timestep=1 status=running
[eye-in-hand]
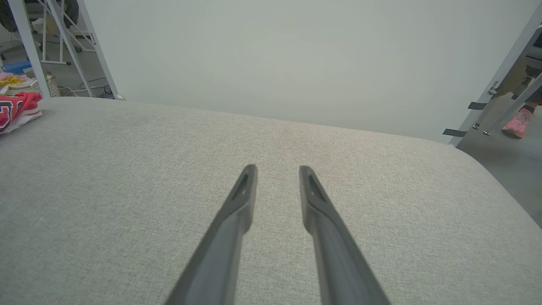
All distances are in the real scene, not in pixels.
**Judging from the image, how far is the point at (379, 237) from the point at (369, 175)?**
0.109 m or so.

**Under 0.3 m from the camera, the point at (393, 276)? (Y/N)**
Y

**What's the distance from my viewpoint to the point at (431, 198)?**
0.293 m, roughly.

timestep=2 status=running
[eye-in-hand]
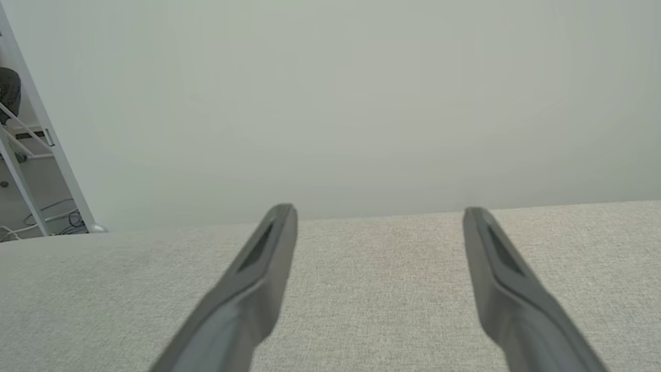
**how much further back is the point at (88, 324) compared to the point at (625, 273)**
Close to 0.054 m.

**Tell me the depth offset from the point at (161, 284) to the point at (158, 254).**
0.065 m more distance.

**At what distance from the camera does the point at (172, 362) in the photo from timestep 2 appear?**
The camera is 0.068 m from the point at (172, 362) in the photo from timestep 2.

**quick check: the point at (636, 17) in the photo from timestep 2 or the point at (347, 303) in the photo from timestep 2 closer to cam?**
The point at (347, 303) in the photo from timestep 2 is closest.

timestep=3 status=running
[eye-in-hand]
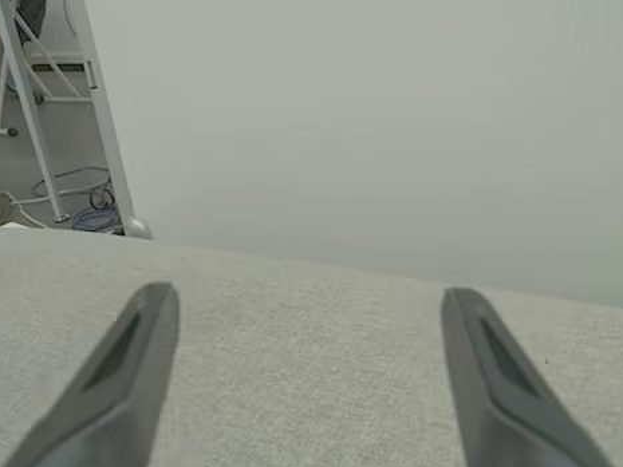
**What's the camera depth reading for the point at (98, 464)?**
0.078 m or so.

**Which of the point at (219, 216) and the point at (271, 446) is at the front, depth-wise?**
The closer one is the point at (271, 446).

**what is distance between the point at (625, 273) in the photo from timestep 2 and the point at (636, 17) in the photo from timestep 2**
The distance is about 0.405 m.

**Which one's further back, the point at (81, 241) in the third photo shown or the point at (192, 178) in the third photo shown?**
I think the point at (192, 178) in the third photo shown.

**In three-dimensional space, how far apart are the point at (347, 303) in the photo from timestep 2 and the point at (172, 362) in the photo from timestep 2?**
Looks like 0.290 m.

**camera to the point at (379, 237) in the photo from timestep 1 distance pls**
Roughly 0.237 m from the viewpoint.

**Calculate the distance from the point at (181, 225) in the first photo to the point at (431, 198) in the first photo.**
It's about 0.338 m.

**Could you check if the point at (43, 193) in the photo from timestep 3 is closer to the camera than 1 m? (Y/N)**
N

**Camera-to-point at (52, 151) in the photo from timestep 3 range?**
Estimated at 2.132 m.

